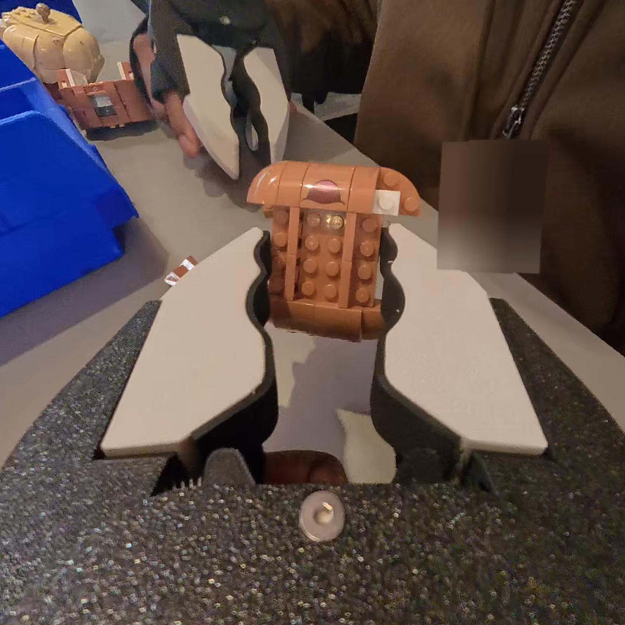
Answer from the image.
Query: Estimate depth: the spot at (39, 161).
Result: 172 mm.
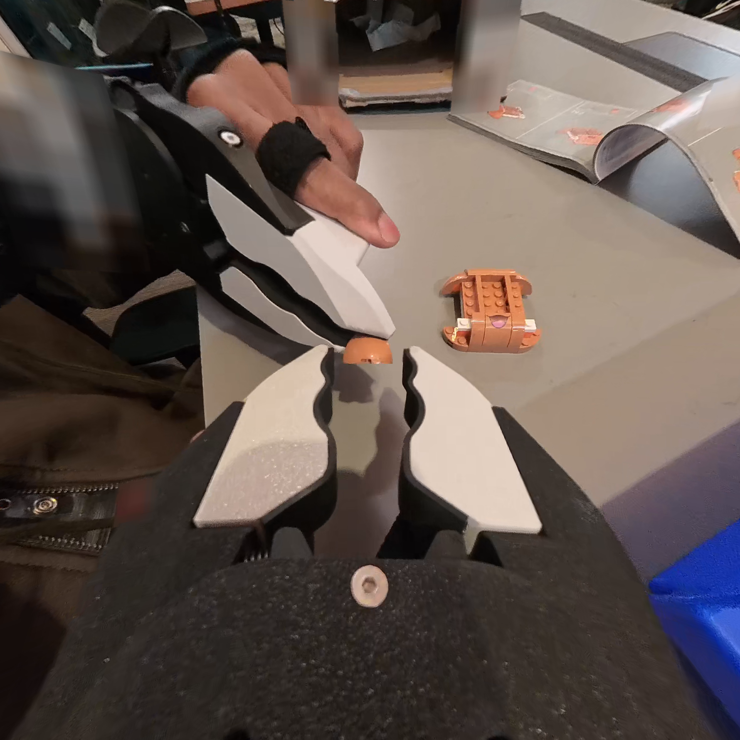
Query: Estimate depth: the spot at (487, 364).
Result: 205 mm.
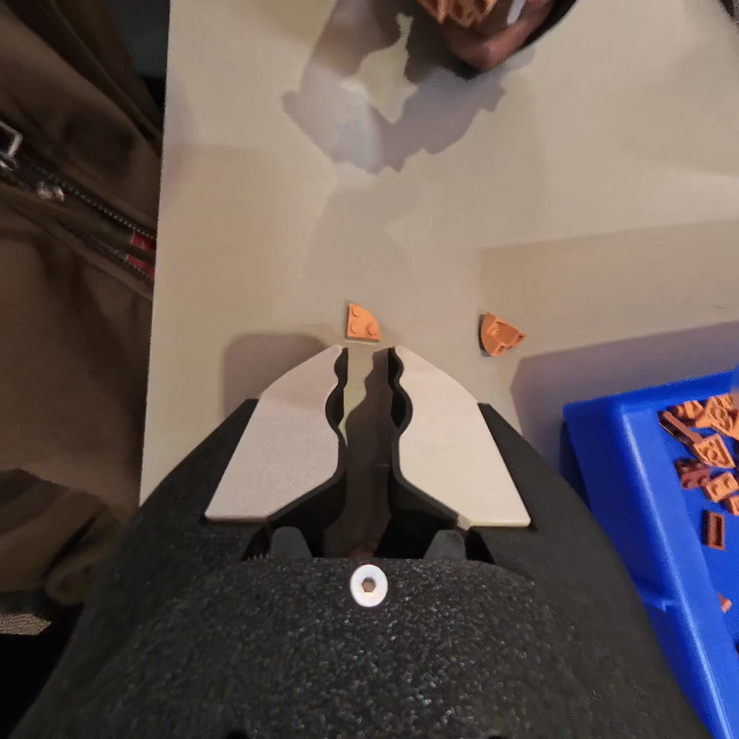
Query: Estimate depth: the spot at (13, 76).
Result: 115 mm.
